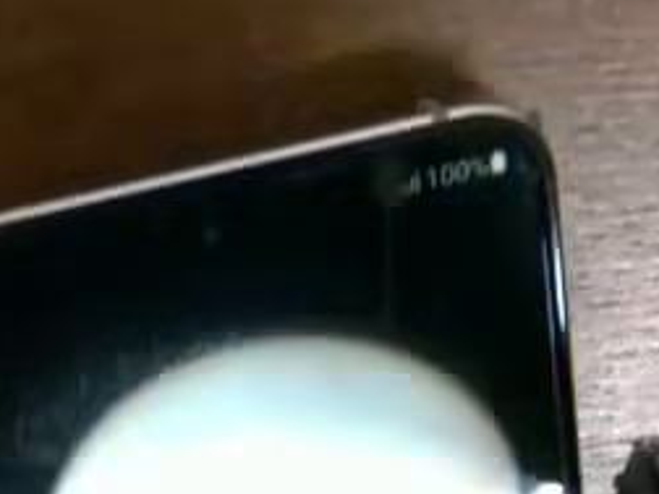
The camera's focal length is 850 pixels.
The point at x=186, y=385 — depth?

~93 millimetres

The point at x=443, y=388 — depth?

~99 millimetres

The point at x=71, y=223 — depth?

~84 millimetres

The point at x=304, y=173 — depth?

~86 millimetres

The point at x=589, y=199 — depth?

~102 millimetres

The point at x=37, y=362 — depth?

~89 millimetres

